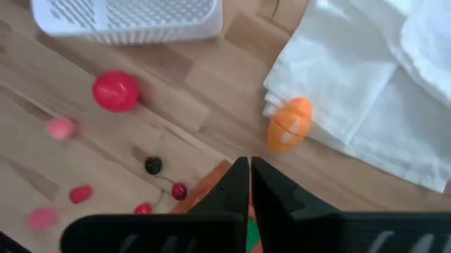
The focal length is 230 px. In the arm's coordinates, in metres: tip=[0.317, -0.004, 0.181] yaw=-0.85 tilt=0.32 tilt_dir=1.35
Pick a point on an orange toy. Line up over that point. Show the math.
Orange toy: pixel (290, 123)
Spot straight below the gripper: (266, 125)
Gap right in the picture ≈ 0.027 m
Gap up in the picture ≈ 0.007 m
Picture right, in the arm's axes = (cos(yaw), sin(yaw)) = (cos(-0.85), sin(-0.85)) = (0.660, -0.751)
Picture up, in the arm's axes = (-sin(yaw), cos(yaw)) = (0.751, 0.660)
Move = gap right × picture right + gap up × picture up = 0.027 × (0.660, -0.751) + 0.007 × (0.751, 0.660) = (0.023, -0.016) m
Target = tip + move = (0.317, -0.004) + (0.023, -0.016) = (0.340, -0.020) m
Distance to move = √(0.023² + (-0.016)²) = 0.028 m
Lined up before moving (within 0.02 m)? 0.028 ≥ 0.02, so no
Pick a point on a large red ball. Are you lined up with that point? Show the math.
Large red ball: pixel (115, 87)
Spot straight below the gripper: (266, 125)
Gap right in the picture ≈ -0.184 m
Gap up in the picture ≈ 0.048 m
Picture right, in the arm's axes = (cos(yaw), sin(yaw)) = (cos(-0.85), sin(-0.85)) = (0.660, -0.751)
Picture up, in the arm's axes = (-sin(yaw), cos(yaw)) = (0.751, 0.660)
Move = gap right × picture right + gap up × picture up = -0.184 × (0.660, -0.751) + 0.048 × (0.751, 0.660) = (-0.085, 0.170) m
Target = tip + move = (0.317, -0.004) + (-0.085, 0.170) = (0.232, 0.166) m
Distance to move = √((-0.085)² + 0.170²) = 0.190 m
Lined up (within 0.02 m)? 0.190 ≥ 0.02, so no
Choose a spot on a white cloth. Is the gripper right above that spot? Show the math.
White cloth: pixel (382, 121)
Spot straight below the gripper: (266, 125)
Gap right in the picture ≈ 0.138 m
Gap up in the picture ≈ 0.007 m
Picture right, in the arm's axes = (cos(yaw), sin(yaw)) = (cos(-0.85), sin(-0.85)) = (0.660, -0.751)
Picture up, in the arm's axes = (-sin(yaw), cos(yaw)) = (0.751, 0.660)
Move = gap right × picture right + gap up × picture up = 0.138 × (0.660, -0.751) + 0.007 × (0.751, 0.660) = (0.096, -0.099) m
Target = tip + move = (0.317, -0.004) + (0.096, -0.099) = (0.413, -0.103) m
Distance to move = √(0.096² + (-0.099)²) = 0.138 m
Lined up (within 0.02 m)? 0.138 ≥ 0.02, so no
